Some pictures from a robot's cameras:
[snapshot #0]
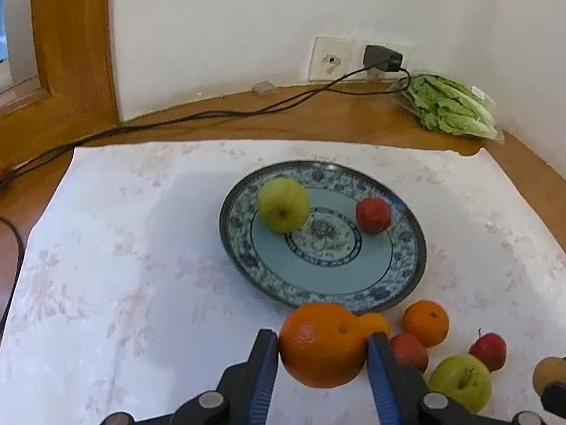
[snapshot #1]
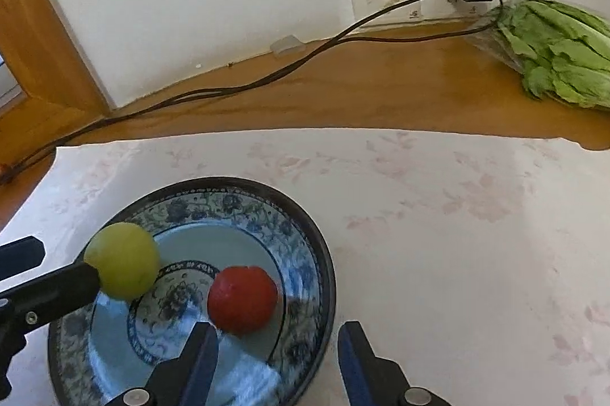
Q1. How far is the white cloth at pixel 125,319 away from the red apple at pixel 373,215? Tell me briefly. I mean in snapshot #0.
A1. ~21.3 centimetres

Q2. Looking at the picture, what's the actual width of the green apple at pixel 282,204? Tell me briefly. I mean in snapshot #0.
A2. Around 4.3 centimetres, I'd say.

